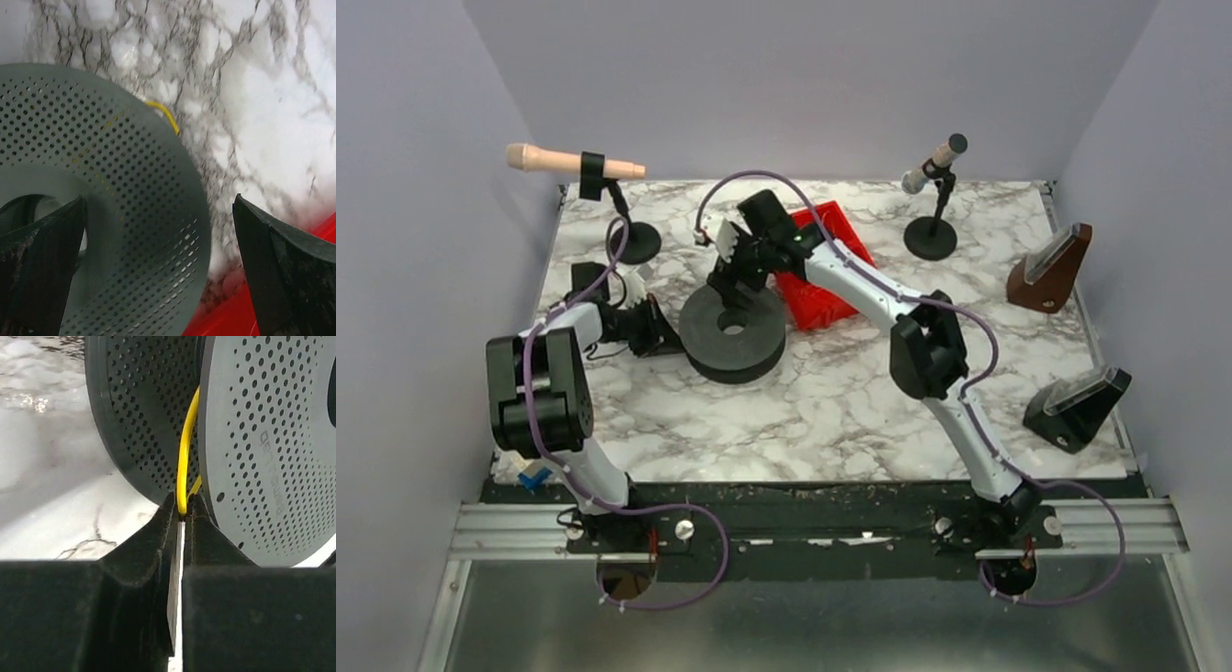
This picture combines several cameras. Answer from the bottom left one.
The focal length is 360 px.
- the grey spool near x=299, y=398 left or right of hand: right
